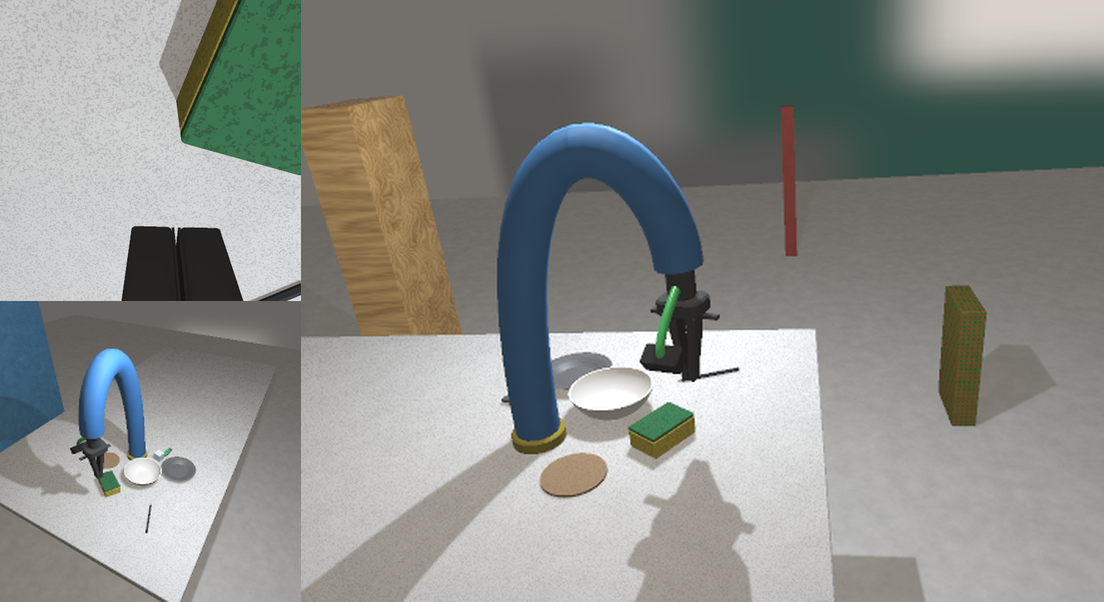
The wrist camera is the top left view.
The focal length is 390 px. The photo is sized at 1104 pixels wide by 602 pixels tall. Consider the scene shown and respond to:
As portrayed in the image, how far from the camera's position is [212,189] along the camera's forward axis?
0.234m

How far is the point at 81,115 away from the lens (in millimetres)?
206

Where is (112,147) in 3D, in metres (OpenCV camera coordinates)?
(-0.021, -0.002, 0.217)

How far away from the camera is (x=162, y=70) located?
0.192 meters

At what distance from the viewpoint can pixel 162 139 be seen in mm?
215

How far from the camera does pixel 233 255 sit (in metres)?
0.267

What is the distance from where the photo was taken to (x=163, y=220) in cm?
24.9

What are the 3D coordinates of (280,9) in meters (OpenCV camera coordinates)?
(0.045, -0.050, 0.139)

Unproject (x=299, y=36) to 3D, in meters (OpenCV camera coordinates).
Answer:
(0.054, -0.041, 0.144)

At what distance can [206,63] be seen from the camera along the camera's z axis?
0.162 metres

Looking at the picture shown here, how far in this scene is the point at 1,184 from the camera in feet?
0.762

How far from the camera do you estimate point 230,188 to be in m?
0.234
